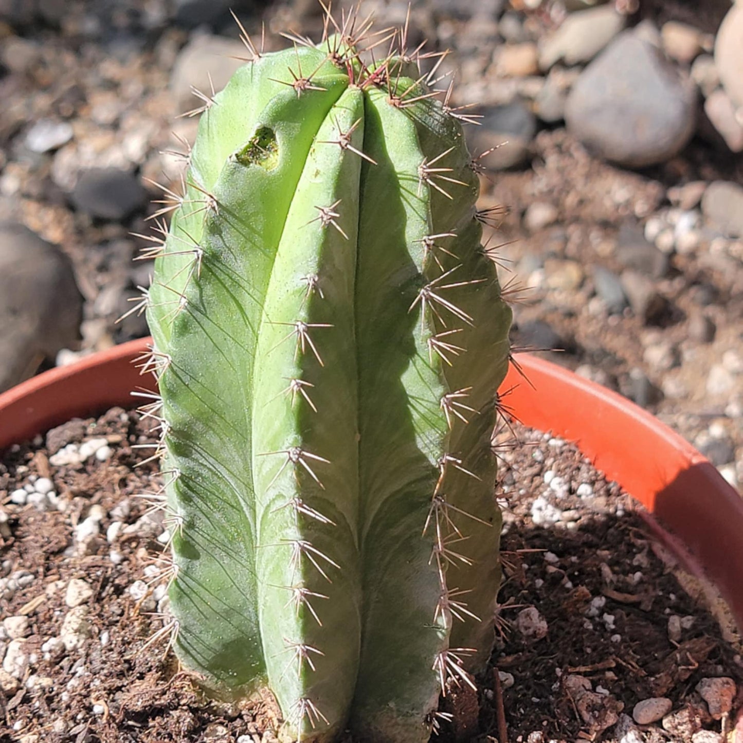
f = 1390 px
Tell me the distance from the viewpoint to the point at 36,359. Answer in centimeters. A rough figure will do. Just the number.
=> 44
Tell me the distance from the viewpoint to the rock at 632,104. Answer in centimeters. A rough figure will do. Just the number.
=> 54
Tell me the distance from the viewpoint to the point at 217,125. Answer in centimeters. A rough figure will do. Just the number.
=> 30
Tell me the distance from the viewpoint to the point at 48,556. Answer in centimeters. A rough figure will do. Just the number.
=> 36
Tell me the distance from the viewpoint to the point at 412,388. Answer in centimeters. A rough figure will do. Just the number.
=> 30
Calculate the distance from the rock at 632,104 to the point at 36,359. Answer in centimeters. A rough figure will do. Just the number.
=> 25
